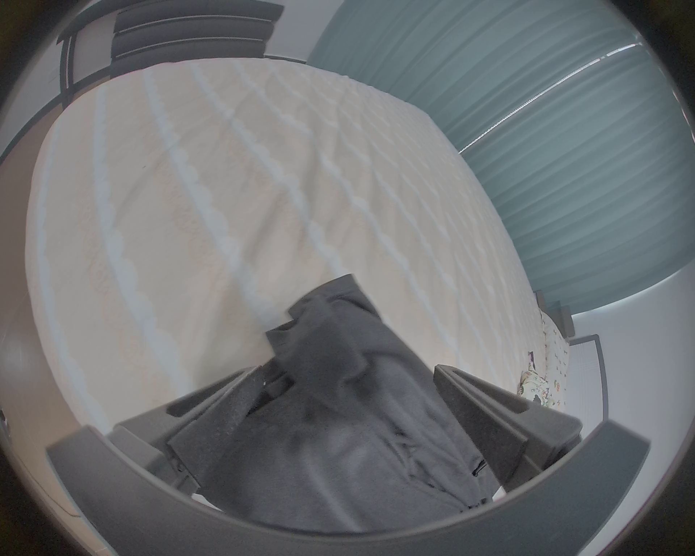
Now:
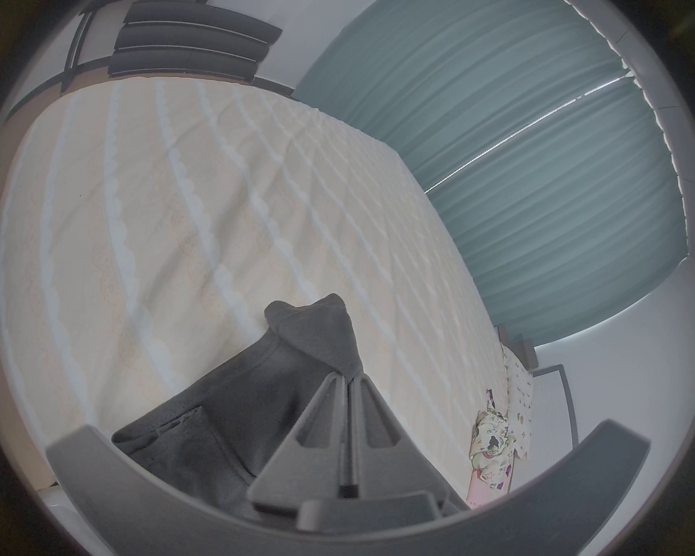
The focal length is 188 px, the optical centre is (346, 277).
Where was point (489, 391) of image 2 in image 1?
[530, 354]
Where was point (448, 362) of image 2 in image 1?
[498, 319]
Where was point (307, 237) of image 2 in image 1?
[376, 195]
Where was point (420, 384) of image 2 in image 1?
[478, 336]
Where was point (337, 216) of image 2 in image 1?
[395, 176]
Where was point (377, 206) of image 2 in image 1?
[424, 167]
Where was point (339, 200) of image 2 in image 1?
[393, 161]
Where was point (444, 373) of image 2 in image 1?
[496, 329]
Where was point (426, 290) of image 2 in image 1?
[476, 248]
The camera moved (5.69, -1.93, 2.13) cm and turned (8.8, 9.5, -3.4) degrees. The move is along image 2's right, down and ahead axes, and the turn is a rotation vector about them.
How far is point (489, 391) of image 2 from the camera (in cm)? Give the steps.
In image 1: (530, 354)
Lens distortion: too large to triangulate
Depth by eye ≈ 55.9 cm
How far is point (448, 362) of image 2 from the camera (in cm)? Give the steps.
In image 1: (498, 319)
Lens distortion: too large to triangulate
Depth by eye ≈ 38.9 cm
